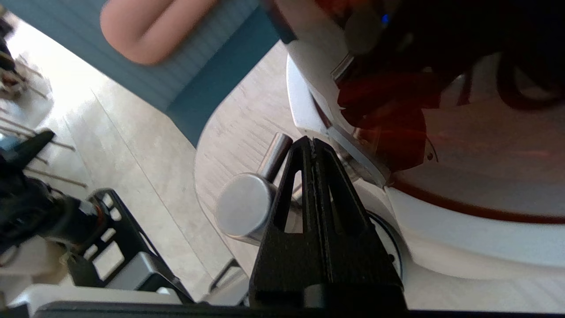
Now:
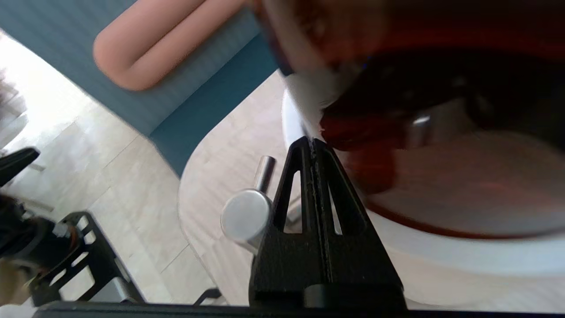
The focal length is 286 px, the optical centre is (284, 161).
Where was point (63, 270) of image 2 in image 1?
[93, 246]
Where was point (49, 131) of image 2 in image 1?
[74, 111]
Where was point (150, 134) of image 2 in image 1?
[166, 108]
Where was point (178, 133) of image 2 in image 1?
[193, 106]
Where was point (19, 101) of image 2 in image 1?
[42, 83]
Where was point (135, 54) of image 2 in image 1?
[142, 26]
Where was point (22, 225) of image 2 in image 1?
[50, 204]
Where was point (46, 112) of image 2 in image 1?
[69, 93]
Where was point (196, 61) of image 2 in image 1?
[206, 29]
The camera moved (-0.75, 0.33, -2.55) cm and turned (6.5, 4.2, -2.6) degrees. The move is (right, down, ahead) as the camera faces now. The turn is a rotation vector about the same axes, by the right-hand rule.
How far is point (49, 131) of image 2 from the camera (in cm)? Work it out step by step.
Same point in image 1: (74, 111)
Lens distortion: small
Without the rotation = (74, 111) rotated by (-6.5, -4.2, 2.6) degrees = (45, 132)
Parallax in x = 45 - 49 = -4 px, too small to triangulate
Estimated depth ≈ 249.4 cm
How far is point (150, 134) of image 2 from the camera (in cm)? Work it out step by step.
Same point in image 1: (166, 108)
Lens distortion: small
Without the rotation = (166, 108) rotated by (-6.5, -4.2, 2.6) degrees = (145, 134)
Parallax in x = 145 - 150 = -5 px, too small to triangulate
Estimated depth ≈ 111.2 cm
